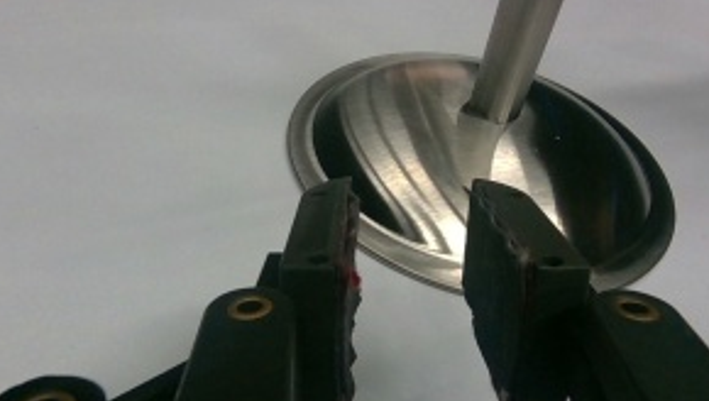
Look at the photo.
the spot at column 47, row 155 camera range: 17.8 centimeters
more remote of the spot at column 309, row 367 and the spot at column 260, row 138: the spot at column 260, row 138
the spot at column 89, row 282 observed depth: 14.3 centimeters
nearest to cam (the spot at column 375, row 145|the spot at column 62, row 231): the spot at column 62, row 231
